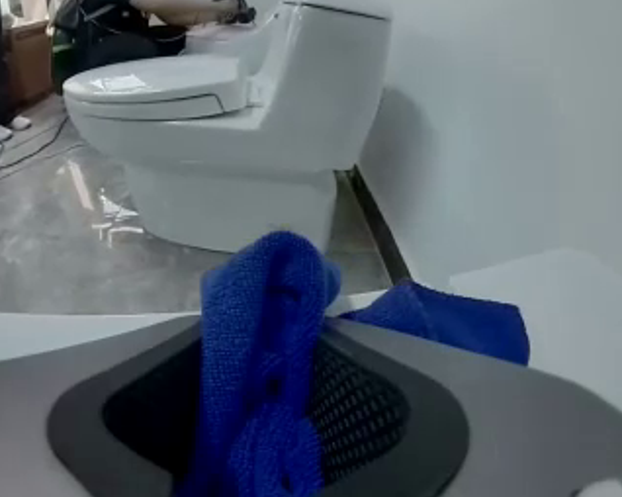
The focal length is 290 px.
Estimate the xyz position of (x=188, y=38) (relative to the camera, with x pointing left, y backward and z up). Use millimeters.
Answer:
(637, -1219, 1098)

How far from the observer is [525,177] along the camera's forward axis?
39.6cm

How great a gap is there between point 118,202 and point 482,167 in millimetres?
1034

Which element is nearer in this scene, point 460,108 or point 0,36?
point 460,108

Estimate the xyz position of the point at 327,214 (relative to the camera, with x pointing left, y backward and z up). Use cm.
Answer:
(-4.5, -79.3, 8.9)

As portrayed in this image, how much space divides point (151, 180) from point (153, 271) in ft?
0.783

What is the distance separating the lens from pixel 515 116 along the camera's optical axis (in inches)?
15.37

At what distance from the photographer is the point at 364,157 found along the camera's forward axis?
3.264 ft

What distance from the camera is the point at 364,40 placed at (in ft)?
1.424

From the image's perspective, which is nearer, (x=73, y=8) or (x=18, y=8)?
(x=73, y=8)

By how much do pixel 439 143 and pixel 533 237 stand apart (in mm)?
290

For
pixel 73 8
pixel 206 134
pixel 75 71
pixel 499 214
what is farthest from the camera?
pixel 75 71

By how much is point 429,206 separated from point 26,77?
2.390 m

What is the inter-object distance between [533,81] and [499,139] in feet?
0.357

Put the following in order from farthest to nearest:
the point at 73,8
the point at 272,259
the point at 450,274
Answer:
1. the point at 73,8
2. the point at 450,274
3. the point at 272,259

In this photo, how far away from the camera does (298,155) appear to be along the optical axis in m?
0.580

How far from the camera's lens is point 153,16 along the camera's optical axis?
46.34 inches

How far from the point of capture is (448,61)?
51.0 centimetres

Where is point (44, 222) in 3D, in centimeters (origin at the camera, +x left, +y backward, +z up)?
(86.5, -74.9, 3.6)

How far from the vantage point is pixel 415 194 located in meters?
0.708

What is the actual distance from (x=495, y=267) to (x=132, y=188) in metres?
0.858

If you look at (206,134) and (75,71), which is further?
(75,71)

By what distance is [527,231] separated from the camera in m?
0.407
